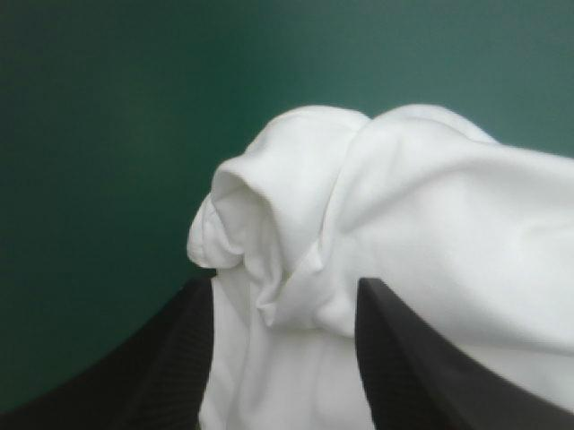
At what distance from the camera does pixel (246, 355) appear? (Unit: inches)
In this image, the depth of pixel (246, 355) is roughly 8.0 inches.
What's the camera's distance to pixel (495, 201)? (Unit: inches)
From where the picture was taken, pixel (495, 201) is about 6.7 inches away.
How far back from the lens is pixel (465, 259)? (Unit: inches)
Seen from the camera, pixel (465, 259) lies at a depth of 6.3 inches.
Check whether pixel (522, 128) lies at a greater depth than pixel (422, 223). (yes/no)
Yes
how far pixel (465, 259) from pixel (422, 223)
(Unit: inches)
In the real scene, pixel (465, 259) and pixel (422, 223) are separated by 0.8 inches, point to point.
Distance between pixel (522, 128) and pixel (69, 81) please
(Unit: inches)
The distance from pixel (522, 128) to pixel (69, 81) is 9.1 inches.
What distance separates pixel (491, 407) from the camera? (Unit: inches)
The estimated depth of pixel (491, 407) from the camera is 2.5 inches.
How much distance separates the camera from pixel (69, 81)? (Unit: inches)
Along the camera's viewing axis, pixel (69, 81) is 9.8 inches out.
